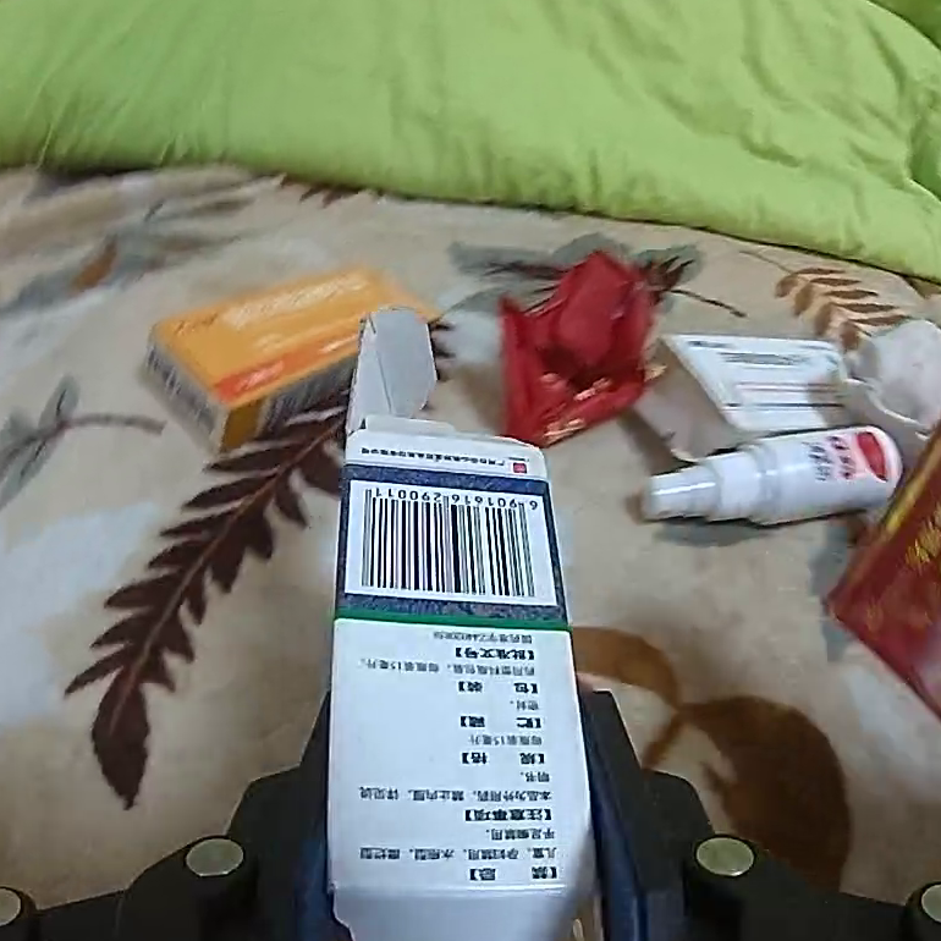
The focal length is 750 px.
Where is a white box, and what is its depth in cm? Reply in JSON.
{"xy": [452, 684], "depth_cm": 10.0}
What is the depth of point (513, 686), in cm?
10.1
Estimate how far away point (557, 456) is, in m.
0.261
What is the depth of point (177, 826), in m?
0.142
